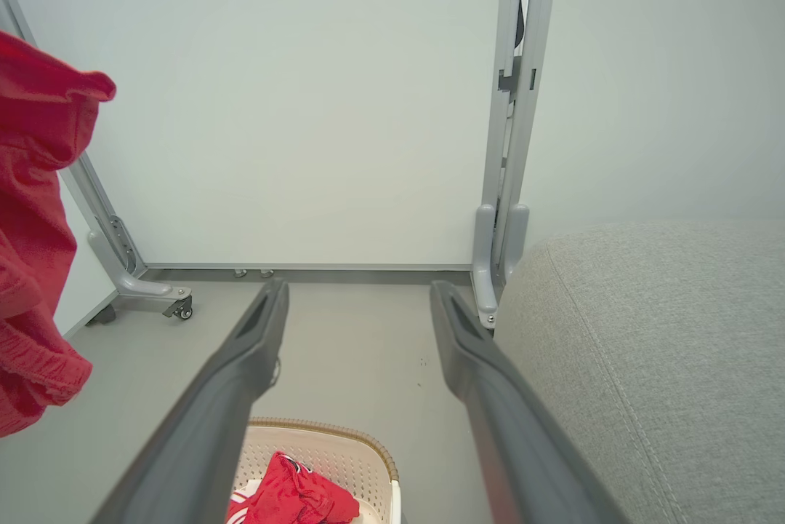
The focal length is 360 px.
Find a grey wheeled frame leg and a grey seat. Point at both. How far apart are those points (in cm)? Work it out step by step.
Grey wheeled frame leg: at (137, 288), depth ≈ 92.3 cm
Grey seat: at (654, 330), depth ≈ 30.5 cm
Offset across the image ≈ 81.2 cm
Depth offset = 92.3 - 30.5 = 61.8 cm
Distance = √(offset across the image² + depth offset²) = √(81.2² + 61.8²) = 102.0 cm
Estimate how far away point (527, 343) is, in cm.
41.3
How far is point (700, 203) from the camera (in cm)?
68.7
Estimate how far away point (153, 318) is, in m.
0.97
